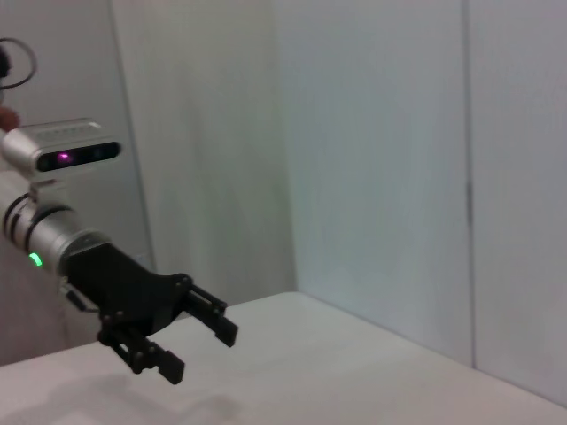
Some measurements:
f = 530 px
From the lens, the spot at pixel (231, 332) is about 0.51 m away.
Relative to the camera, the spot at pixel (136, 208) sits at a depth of 1.95 m.
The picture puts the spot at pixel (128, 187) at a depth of 1.92 m.
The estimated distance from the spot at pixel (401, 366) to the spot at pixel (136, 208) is 1.48 m.
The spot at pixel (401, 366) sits 0.66 m from the camera.
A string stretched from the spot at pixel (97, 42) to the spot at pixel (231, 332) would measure 1.57 m.
